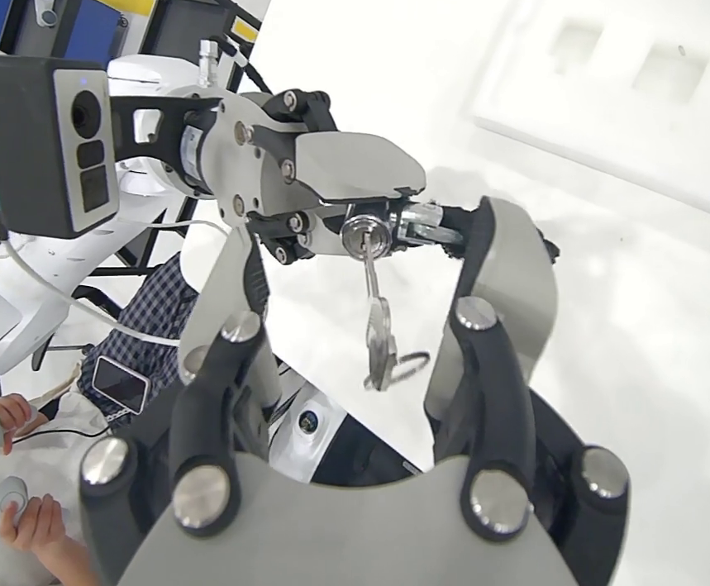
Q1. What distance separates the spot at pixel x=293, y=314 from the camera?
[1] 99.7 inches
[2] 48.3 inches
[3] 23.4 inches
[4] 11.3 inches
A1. 3

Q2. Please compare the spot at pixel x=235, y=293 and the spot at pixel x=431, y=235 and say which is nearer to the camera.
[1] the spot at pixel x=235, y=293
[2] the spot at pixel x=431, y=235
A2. 1

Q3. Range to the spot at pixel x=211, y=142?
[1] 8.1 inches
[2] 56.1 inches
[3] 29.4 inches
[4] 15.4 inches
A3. 1

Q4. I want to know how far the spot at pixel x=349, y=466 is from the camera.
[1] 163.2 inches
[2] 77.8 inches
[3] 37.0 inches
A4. 3

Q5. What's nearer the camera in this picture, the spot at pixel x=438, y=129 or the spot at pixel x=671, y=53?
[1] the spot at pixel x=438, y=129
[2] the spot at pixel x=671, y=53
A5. 2

